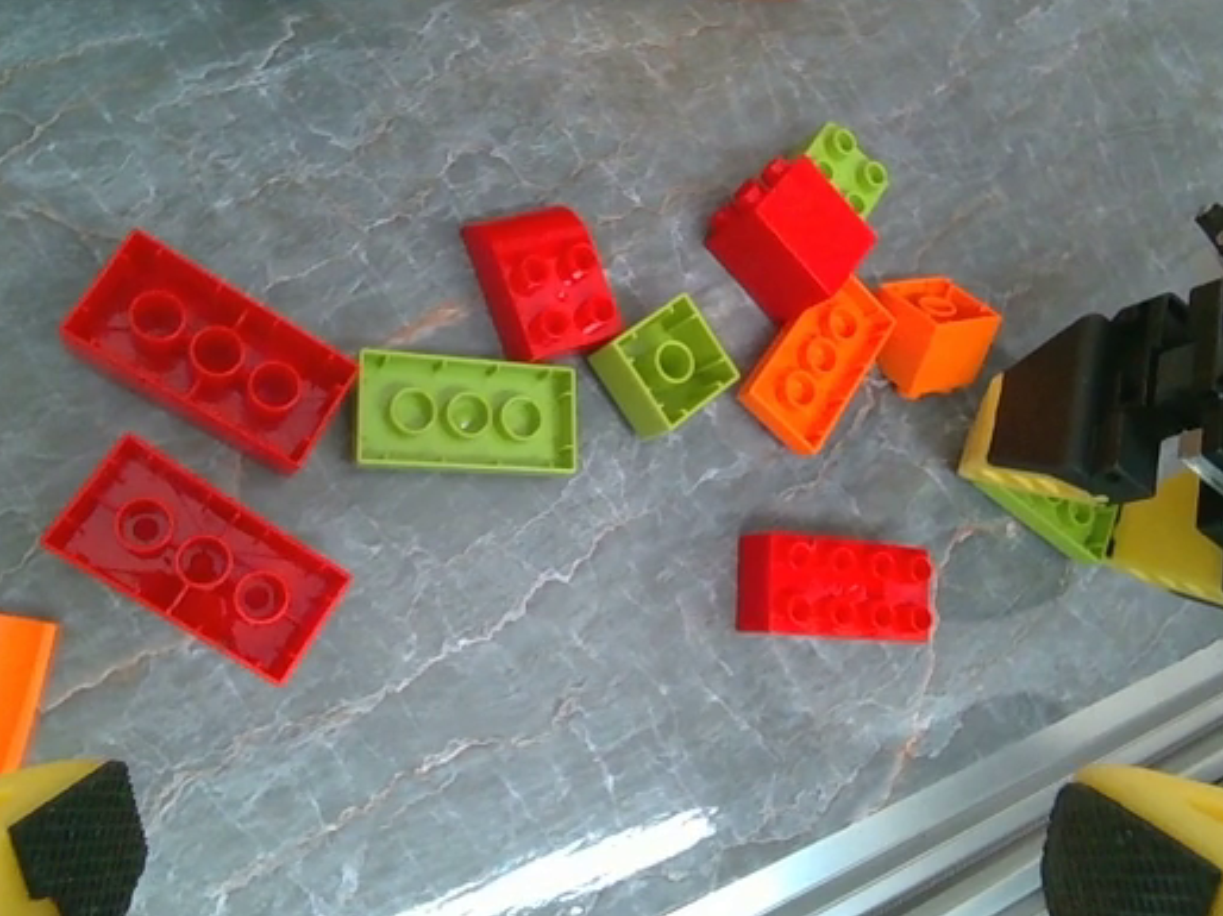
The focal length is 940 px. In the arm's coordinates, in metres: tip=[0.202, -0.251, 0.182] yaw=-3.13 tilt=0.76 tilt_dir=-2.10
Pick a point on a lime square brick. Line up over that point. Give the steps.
Lime square brick: pixel (665, 369)
Where the gripper would land: (312, 701)
Gap right in the picture ~ 0.102 m
Gap up in the picture ~ 0.098 m
Picture right, in the arm's axes = (cos(yaw), sin(yaw)) = (cos(-3.13), sin(-3.13)) = (-1.000, -0.012)
Picture up, in the arm's axes = (-sin(yaw), cos(yaw)) = (0.012, -1.000)
Move = gap right * picture right + gap up * picture up = 0.102 * (-1.000, -0.012) + 0.098 * (0.012, -1.000) = (-0.101, -0.099) m
New position = tip + move = (0.202, -0.251) + (-0.101, -0.099) = (0.101, -0.350) m
Length of the move = sqrt((-0.101)**2 + (-0.099)**2) = 0.141 m
Lined up before moving (within 0.02 m)? 0.141 >= 0.02, so no
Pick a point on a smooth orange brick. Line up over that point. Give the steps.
Smooth orange brick: pixel (817, 362)
Where the gripper would land: (312, 701)
Gap right in the picture ~ 0.164 m
Gap up in the picture ~ 0.108 m
Picture right, in the arm's axes = (cos(yaw), sin(yaw)) = (cos(-3.13), sin(-3.13)) = (-1.000, -0.012)
Picture up, in the arm's axes = (-sin(yaw), cos(yaw)) = (0.012, -1.000)
Move = gap right * picture right + gap up * picture up = 0.164 * (-1.000, -0.012) + 0.108 * (0.012, -1.000) = (-0.163, -0.110) m
New position = tip + move = (0.202, -0.251) + (-0.163, -0.110) = (0.039, -0.361) m
Length of the move = sqrt((-0.163)**2 + (-0.110)**2) = 0.197 m
Lined up before moving (within 0.02 m)? 0.197 >= 0.02, so no
